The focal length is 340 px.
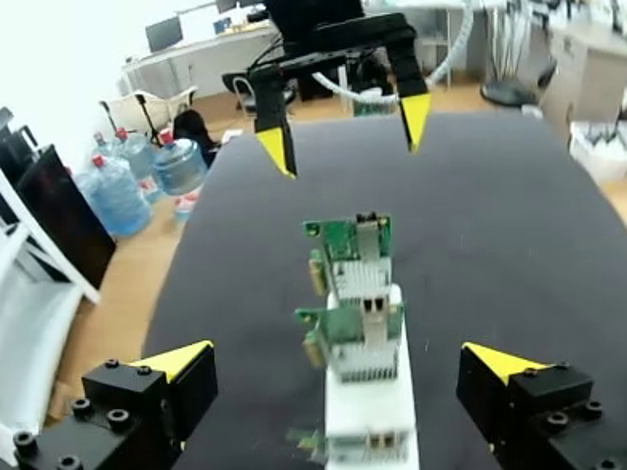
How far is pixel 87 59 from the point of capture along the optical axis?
1.790 m

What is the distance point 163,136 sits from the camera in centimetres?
149.2

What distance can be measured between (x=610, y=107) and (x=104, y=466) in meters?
2.352

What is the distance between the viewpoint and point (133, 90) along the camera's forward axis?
2.382 m

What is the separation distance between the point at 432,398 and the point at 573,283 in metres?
0.226

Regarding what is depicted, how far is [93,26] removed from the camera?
1.764 metres

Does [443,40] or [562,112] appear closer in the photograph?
[562,112]

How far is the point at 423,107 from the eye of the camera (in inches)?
8.40

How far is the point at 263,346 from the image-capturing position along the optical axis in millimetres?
351

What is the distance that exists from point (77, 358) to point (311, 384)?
4.825 ft

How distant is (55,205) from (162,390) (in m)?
1.696

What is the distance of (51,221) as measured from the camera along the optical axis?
1234 millimetres

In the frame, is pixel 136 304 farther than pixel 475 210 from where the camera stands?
Yes

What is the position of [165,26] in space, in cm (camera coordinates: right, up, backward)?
(-118.4, 160.1, -206.8)

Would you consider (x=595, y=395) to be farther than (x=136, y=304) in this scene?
No

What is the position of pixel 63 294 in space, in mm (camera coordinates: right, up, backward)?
(-1223, -299, -1288)

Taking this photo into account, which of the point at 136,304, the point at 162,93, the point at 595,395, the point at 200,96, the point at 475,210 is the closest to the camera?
the point at 595,395

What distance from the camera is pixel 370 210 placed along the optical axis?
46.6 cm

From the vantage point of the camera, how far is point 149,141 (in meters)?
1.818

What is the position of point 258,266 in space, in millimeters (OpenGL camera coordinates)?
(-72, -40, -431)

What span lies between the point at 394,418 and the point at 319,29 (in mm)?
332

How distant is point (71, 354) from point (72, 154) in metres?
1.299

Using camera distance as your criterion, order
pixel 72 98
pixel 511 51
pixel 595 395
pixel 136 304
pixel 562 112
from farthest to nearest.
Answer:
pixel 511 51 > pixel 72 98 > pixel 562 112 > pixel 136 304 > pixel 595 395
